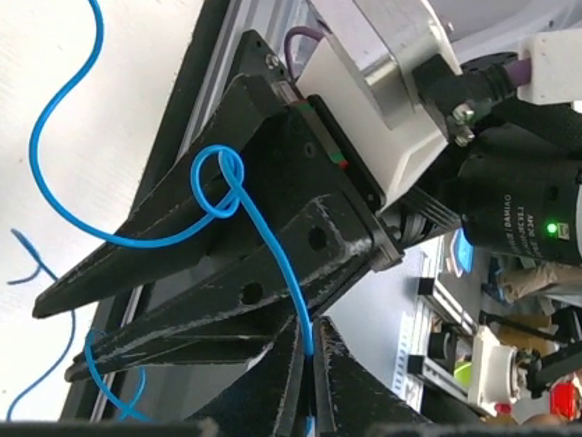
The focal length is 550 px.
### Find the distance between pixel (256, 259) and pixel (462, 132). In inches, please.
3.2 in

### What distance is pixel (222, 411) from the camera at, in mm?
80 mm

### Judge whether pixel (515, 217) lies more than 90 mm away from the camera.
Yes

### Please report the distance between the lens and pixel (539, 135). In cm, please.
20.9 cm

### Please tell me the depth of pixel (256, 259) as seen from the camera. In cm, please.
19.1 cm

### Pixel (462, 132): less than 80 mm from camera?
No

